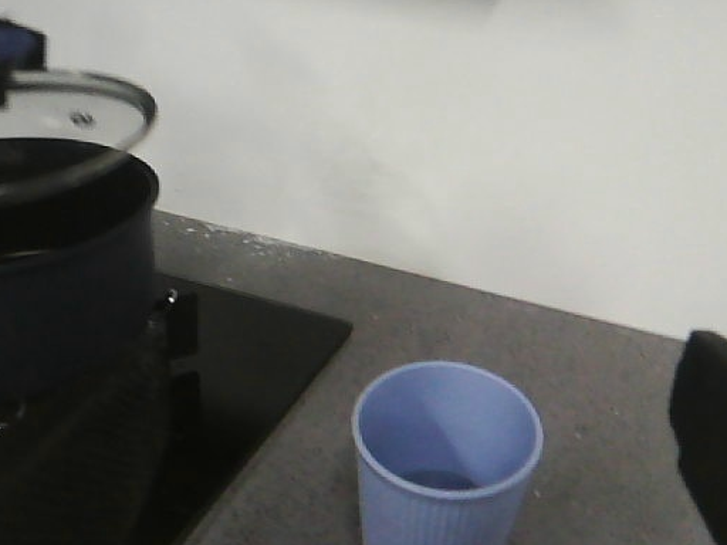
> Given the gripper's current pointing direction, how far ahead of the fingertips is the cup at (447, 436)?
Still 19.3 cm.
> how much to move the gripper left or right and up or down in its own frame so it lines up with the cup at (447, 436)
Move the gripper 1.0 cm to the right and 17.0 cm down.
